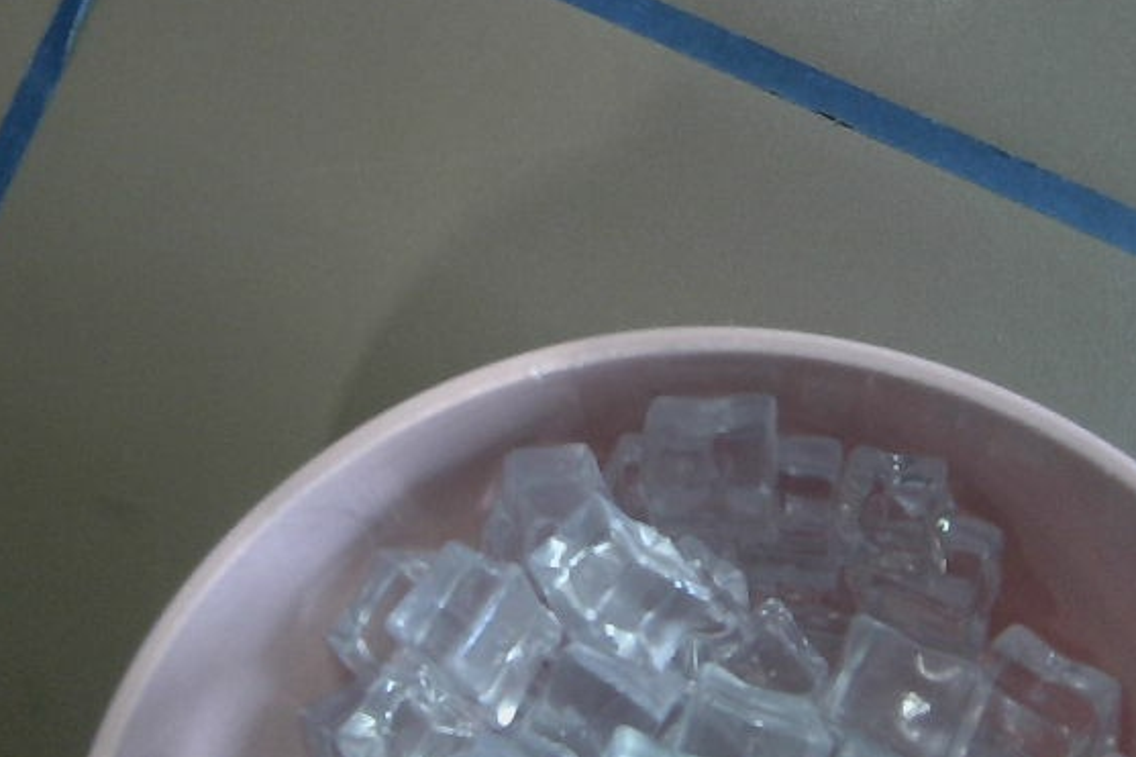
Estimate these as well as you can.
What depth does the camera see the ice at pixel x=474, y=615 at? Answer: 17.6cm
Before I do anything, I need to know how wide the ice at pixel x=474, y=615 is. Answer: 2.7cm
